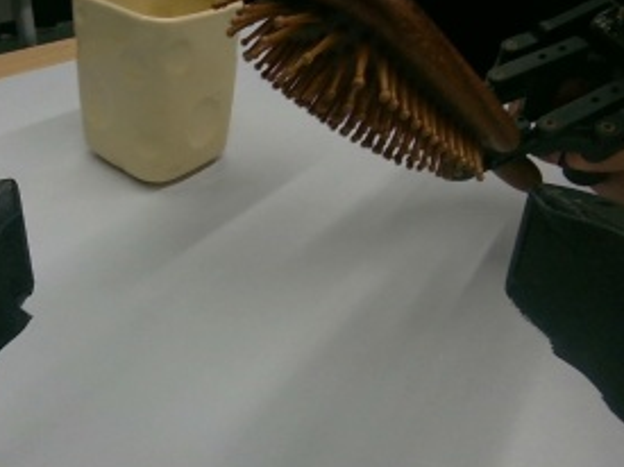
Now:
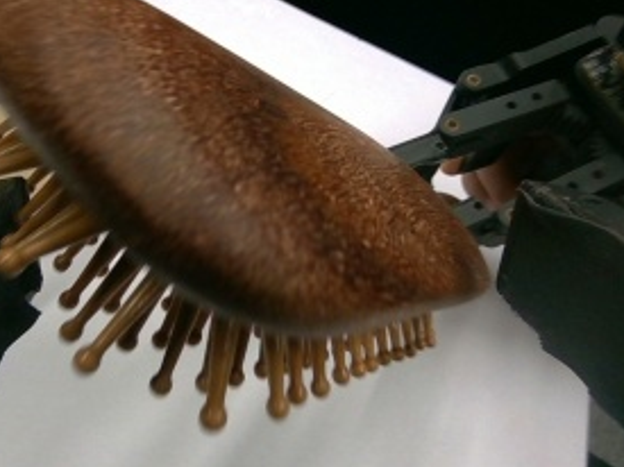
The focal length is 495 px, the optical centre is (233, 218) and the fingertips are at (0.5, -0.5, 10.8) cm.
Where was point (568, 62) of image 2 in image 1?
[585, 23]
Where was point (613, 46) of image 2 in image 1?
[616, 5]
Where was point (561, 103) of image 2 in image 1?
[582, 50]
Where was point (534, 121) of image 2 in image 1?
[563, 65]
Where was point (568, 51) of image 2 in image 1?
[584, 14]
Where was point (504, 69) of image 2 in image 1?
[533, 35]
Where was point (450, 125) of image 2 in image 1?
[496, 74]
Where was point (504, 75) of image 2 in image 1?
[534, 39]
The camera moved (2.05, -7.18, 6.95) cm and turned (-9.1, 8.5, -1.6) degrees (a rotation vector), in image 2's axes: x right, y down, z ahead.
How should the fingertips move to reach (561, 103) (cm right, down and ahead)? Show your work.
Same point in image 1: (582, 50)
Lens distortion: small
Without the rotation = (582, 50) rotated by (9.1, -8.5, 1.6) degrees = (505, -15)
Shift in y = -15 - 103 = -118 px
Pixels from centre = -15 - 218 = -233 px
Depth = (focal length * move down - pixels from centre * move ahead) / shift = (495 * (-7.18) - (-233) * 6.95) / (-118) = (-3554.1 - (-1619.35)) / (-118) = -1934.75 / (-118) = 16.4 cm
Right of the camera: about 11.0 cm
Down from the camera: about -3.9 cm
Offset = (right, down, depth) - fingertips = (11.0, -3.9, 16.4) - (0.5, -0.5, 10.8) = (10.5, -3.4, 5.6) cm
Between the fingers? no
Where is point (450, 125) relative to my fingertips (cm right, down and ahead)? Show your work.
Same point in image 1: (496, 74)
Lens distortion: small
Without the rotation = (496, 74) rotated by (9.1, -8.5, 1.6) degrees = (425, 3)
Shift in y = 3 - 125 = -122 px
Pixels from centre = 3 - 218 = -215 px
Depth = (focal length * move down - pixels from centre * move ahead) / shift = (495 * (-7.18) - (-215) * 6.95) / (-122) = (-3554.1 - (-1494.25)) / (-122) = -2059.85 / (-122) = 16.9 cm
Right of the camera = (x - centre x) * depth / focal length = (450 - 233) * 16.9 / 495 = 7.4 cm
Down from the camera = (y - centre y) * depth / focal length = (125 - 218) * 16.9 / 495 = -3.2 cm
Offset = (right, down, depth) - fingertips = (7.4, -3.2, 16.9) - (0.5, -0.5, 10.8) = (6.9, -2.7, 6.1) cm
Between the fingers? no
